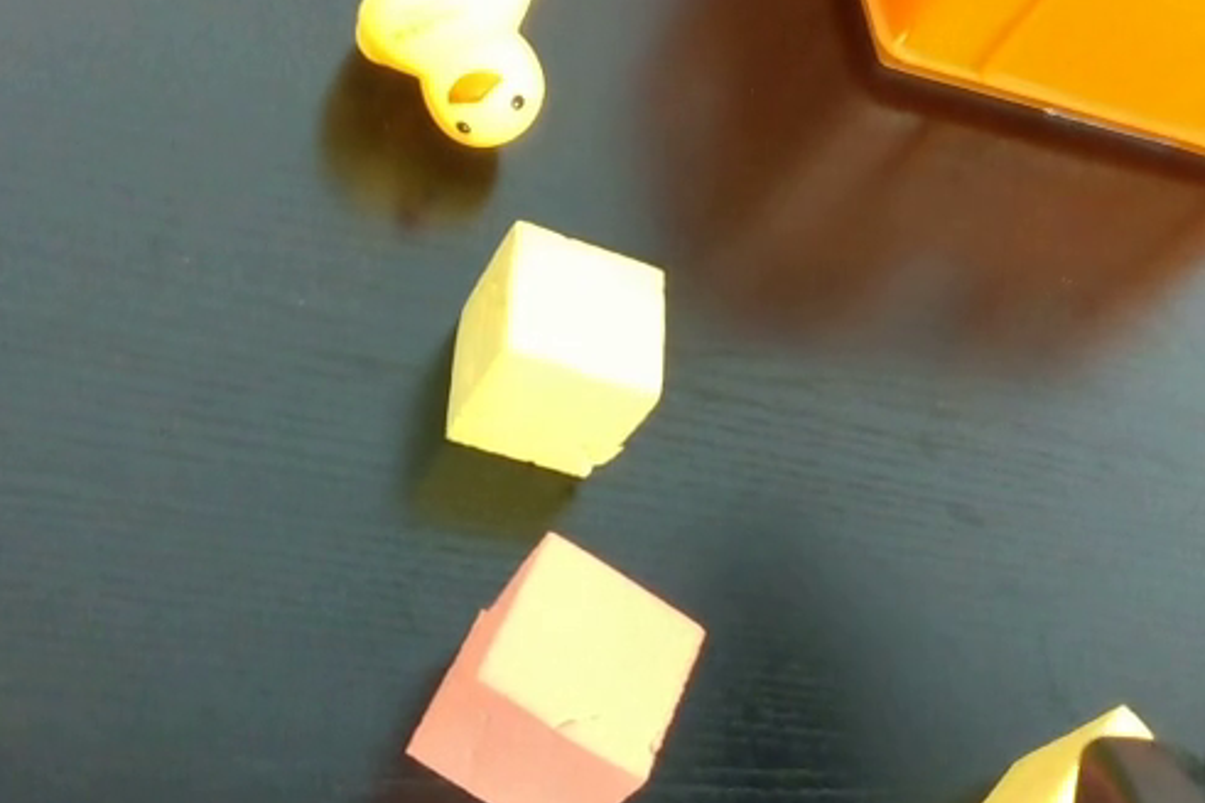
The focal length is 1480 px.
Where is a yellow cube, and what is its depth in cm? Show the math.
Position in the image: (558, 359)
Endpoints: (529, 461), (592, 246)
Span in the image = √((592 - 529)² + (461 - 246)²) = 224 px
True span ≈ 5.0 cm
Distance from the camera = focal length · true span / span in the image = 1480 · 5.0 / 224 = 33.0 cm
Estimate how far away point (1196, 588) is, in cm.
42.5
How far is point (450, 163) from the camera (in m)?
0.380
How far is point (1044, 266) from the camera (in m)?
0.476
